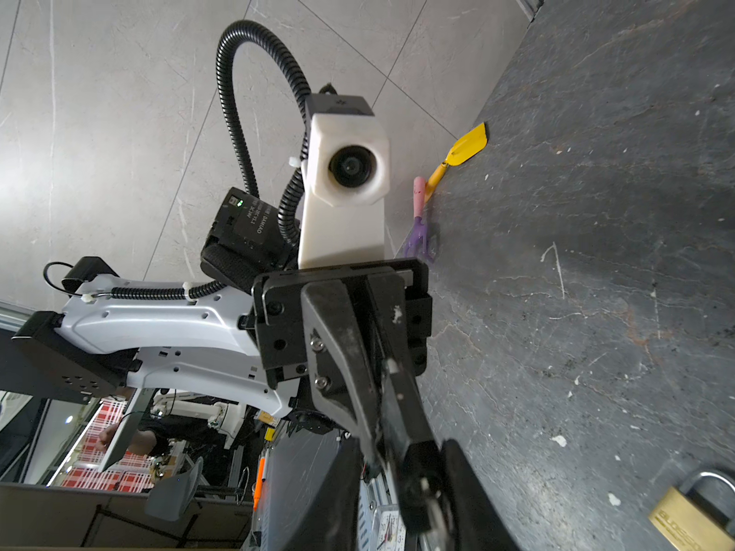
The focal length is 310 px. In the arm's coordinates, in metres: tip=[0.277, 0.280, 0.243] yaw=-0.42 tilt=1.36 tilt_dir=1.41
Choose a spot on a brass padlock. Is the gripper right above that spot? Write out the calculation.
Brass padlock: at (681, 521)
Where the gripper would land: (396, 452)
Error right in the image: about 0.007 m
Error up in the image: about -0.001 m
Image right, in the arm's axes = (cos(yaw), sin(yaw)) = (cos(-0.42), sin(-0.42)) = (0.913, -0.408)
Image up, in the arm's axes = (-sin(yaw), cos(yaw)) = (0.408, 0.913)
Move = error right * image right + error up * image up = 0.007 * (0.913, -0.408) + (-0.001) * (0.408, 0.913) = (0.006, -0.004) m
Target = tip + move = (0.277, 0.280) + (0.006, -0.004) = (0.283, 0.276) m
Distance to move = sqrt(0.006^2 + (-0.004)^2) = 0.007 m
Lined up (within 0.02 m)? 0.007 < 0.02, so yes
